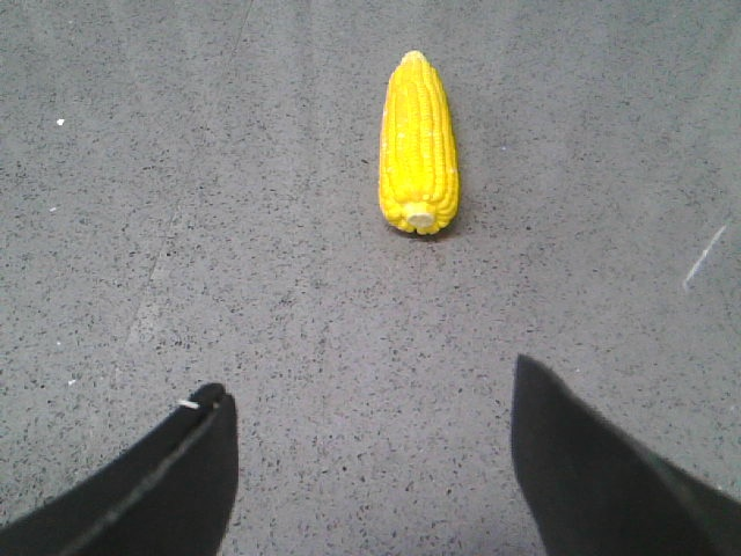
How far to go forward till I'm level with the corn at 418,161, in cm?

25.7 centimeters

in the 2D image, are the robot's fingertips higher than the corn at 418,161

no

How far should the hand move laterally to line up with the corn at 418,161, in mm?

27 millimeters right

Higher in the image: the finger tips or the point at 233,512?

the finger tips

